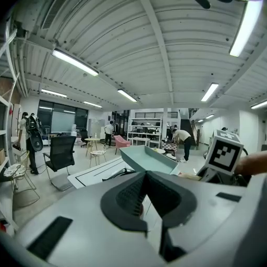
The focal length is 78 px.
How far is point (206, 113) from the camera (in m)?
4.134
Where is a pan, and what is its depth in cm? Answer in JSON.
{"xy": [147, 157], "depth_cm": 36.9}
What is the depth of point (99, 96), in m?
3.608
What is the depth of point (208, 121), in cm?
442.8
